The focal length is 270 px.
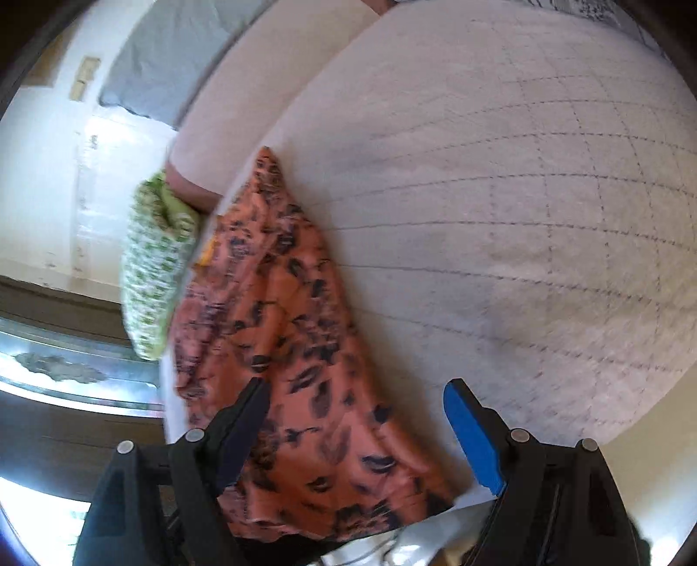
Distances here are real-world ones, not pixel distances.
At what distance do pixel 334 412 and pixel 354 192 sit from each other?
0.647ft

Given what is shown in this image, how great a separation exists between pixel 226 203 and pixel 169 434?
2.352 feet

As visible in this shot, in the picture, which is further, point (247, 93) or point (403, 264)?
point (247, 93)

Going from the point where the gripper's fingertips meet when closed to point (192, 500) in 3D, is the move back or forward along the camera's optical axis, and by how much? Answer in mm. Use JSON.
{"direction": "back", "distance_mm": 88}

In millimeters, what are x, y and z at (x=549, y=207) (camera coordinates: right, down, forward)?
(120, -60, 124)

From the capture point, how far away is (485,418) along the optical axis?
79 millimetres

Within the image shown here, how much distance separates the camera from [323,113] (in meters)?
0.328

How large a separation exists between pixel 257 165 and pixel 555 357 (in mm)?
436

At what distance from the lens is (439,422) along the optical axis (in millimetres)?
151

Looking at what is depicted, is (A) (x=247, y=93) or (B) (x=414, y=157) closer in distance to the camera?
(B) (x=414, y=157)

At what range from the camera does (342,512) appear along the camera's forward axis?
16.0cm

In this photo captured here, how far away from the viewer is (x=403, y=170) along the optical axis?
8.18 inches

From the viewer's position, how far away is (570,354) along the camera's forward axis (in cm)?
10.7

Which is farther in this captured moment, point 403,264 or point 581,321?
point 403,264

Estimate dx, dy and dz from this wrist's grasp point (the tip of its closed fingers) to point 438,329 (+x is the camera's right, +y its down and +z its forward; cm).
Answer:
(5.3, -2.2, 3.5)

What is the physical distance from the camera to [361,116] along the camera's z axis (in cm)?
26.3

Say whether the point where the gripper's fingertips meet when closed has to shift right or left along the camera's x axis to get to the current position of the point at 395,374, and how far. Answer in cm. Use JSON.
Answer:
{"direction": "right", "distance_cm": 2.8}

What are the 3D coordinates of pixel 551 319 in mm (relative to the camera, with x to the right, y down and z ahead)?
(108, 7, 118)

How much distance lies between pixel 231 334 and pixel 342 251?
160mm

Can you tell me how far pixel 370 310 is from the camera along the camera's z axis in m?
0.204

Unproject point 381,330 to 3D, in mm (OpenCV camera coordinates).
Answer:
(20, 17, 194)

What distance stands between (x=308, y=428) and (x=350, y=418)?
0.168 ft

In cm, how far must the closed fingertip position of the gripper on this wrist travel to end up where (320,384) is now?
8.2

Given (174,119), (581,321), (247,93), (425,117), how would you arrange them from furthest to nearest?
(174,119)
(247,93)
(425,117)
(581,321)

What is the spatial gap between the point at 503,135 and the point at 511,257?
0.328 feet

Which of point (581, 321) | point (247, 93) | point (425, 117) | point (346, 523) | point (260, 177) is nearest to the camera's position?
point (581, 321)

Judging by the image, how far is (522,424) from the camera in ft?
0.383
